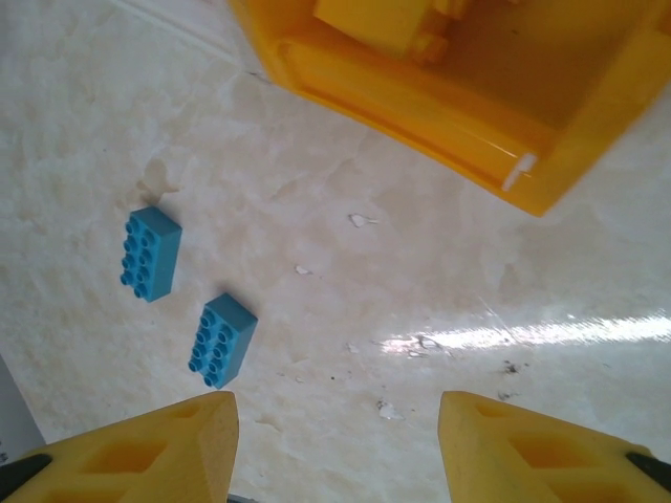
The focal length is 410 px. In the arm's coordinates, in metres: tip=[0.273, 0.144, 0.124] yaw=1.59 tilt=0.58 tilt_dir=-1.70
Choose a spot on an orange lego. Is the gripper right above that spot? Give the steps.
Orange lego: pixel (377, 21)
Going straight down, the gripper lands at: (475, 255)
Offset right in the image ≈ -0.033 m
Offset up in the image ≈ 0.091 m
Image right, in the arm's axes = (cos(yaw), sin(yaw)) = (cos(1.59), sin(1.59)) = (-0.019, 1.000)
Image up, in the arm's axes = (-sin(yaw), cos(yaw)) = (-1.000, -0.019)
Move = offset right · image right + offset up · image up = -0.033 · (-0.019, 1.000) + 0.091 · (-1.000, -0.019) = (-0.090, -0.035) m
Target = tip + move = (0.273, 0.144) + (-0.090, -0.035) = (0.183, 0.109) m
Length of the move = √((-0.090)² + (-0.035)²) = 0.097 m
Lined up (within 0.02 m)? 0.097 ≥ 0.02, so no
